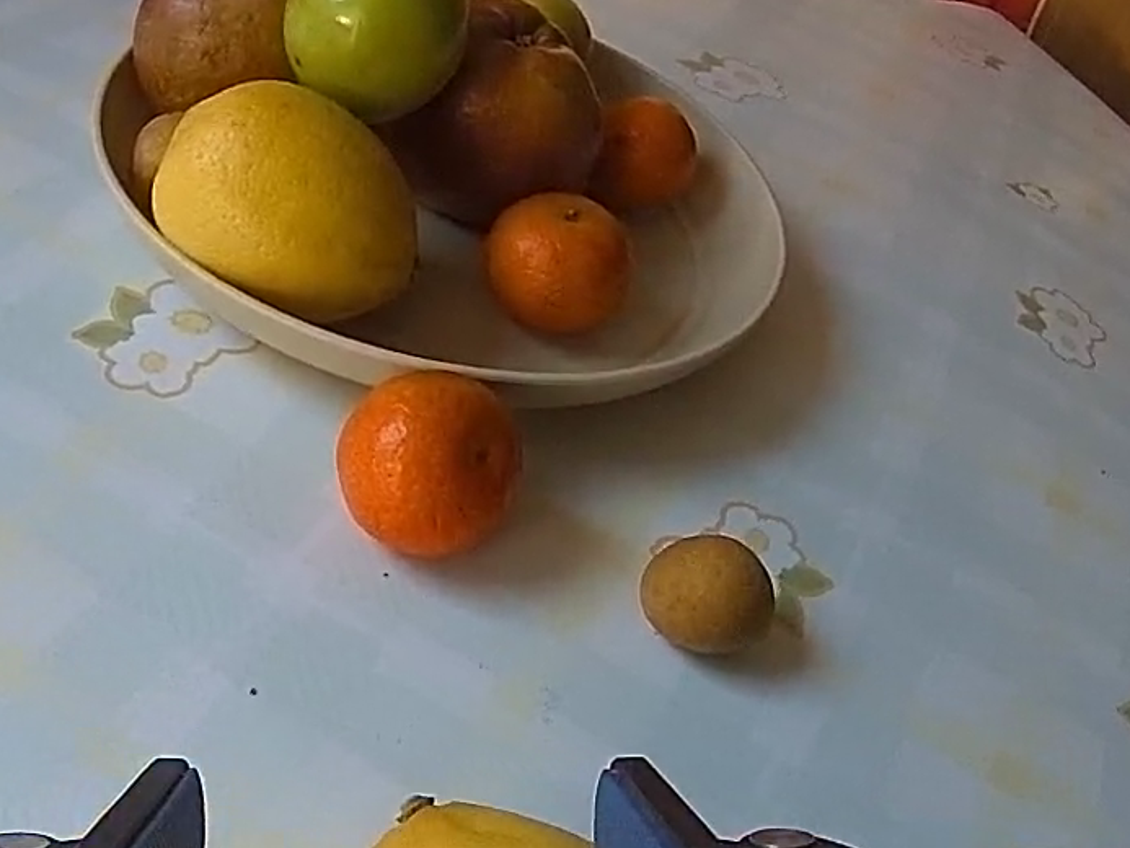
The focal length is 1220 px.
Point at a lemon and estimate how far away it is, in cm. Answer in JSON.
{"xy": [282, 194], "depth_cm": 25.9}
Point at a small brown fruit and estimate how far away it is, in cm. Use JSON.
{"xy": [708, 600], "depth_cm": 24.4}
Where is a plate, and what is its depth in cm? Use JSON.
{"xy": [708, 261], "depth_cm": 34.1}
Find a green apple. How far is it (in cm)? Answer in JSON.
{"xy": [374, 25], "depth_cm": 26.9}
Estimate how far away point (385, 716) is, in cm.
23.4
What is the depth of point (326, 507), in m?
0.267
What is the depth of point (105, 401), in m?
0.275
